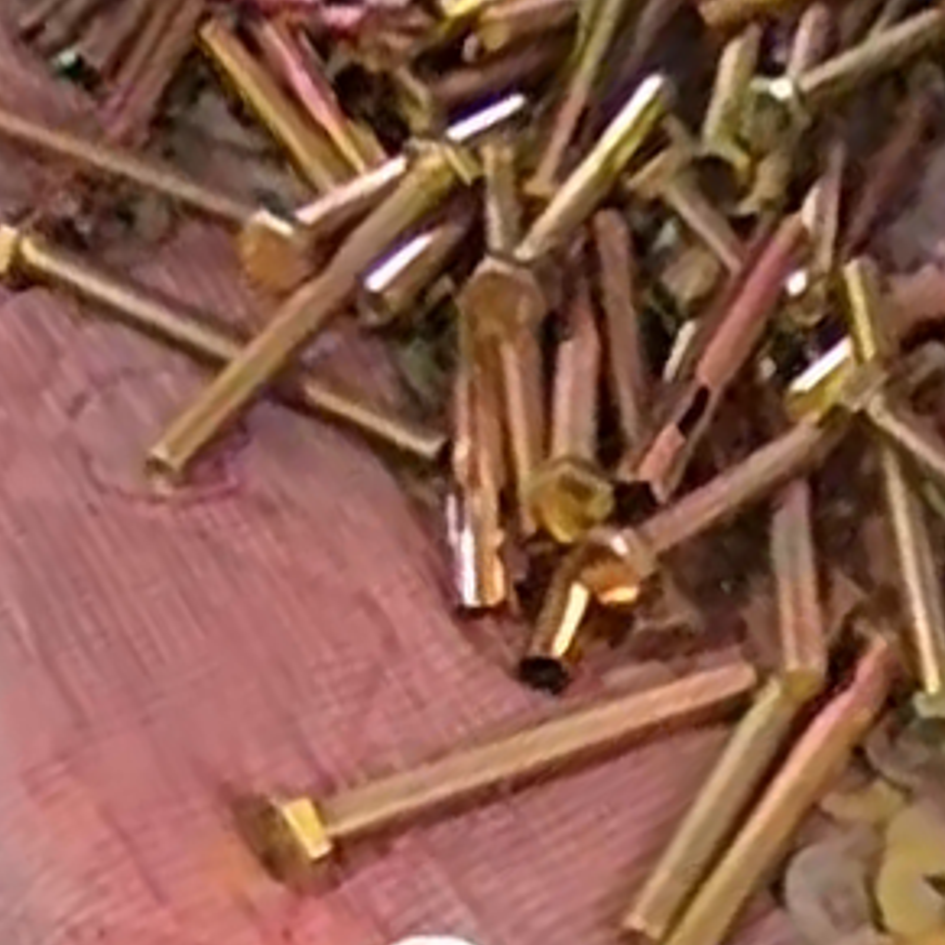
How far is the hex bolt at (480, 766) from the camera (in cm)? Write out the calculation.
Edges: (253, 846), (755, 692)
Actual size ≈ 9.7 cm
Size in pixels = √((755 − 253)² + (846 − 692)²) = 525 px
Focal length ≈ 1970 px
Distance = focal length × actual size ÷ size in pixels = 1970 × 9.7 ÷ 525 = 36.4 cm
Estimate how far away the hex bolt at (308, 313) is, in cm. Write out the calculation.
Edges: (464, 149), (150, 474)
Actual size ≈ 9.5 cm
Size in pixels = √((464 − 150)² + (474 − 149)²) = 452 px
Distance = focal length × actual size ÷ size in pixels = 1970 × 9.5 ÷ 452 = 41.4 cm
